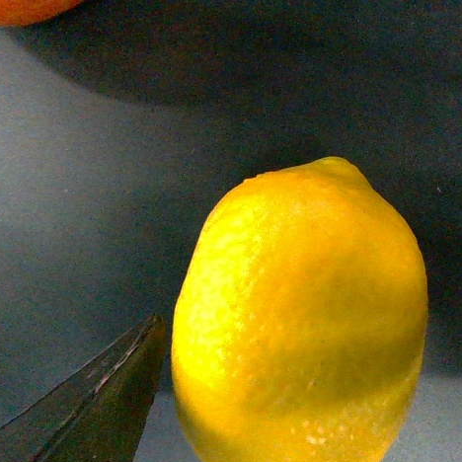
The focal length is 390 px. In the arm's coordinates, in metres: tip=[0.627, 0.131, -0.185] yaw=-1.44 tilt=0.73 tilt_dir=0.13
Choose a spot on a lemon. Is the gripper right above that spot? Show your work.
Lemon: at (299, 316)
Spot straight below the gripper: (320, 329)
Error right in the image ≈ -0.007 m
Error up in the image ≈ 0.003 m
Image right, in the arm's axes = (cos(yaw), sin(yaw)) = (cos(-1.44), sin(-1.44)) = (0.130, -0.991)
Image up, in the arm's axes = (-sin(yaw), cos(yaw)) = (0.991, 0.130)
Move = error right × image right + error up × image up = -0.007 × (0.130, -0.991) + 0.003 × (0.991, 0.130) = (0.002, 0.007) m
New position = tip + move = (0.627, 0.131) + (0.002, 0.007) = (0.629, 0.138) m
Distance to move = √(0.002² + 0.007²) = 0.007 m
Lined up (within 0.02 m)? 0.007 < 0.02, so yes
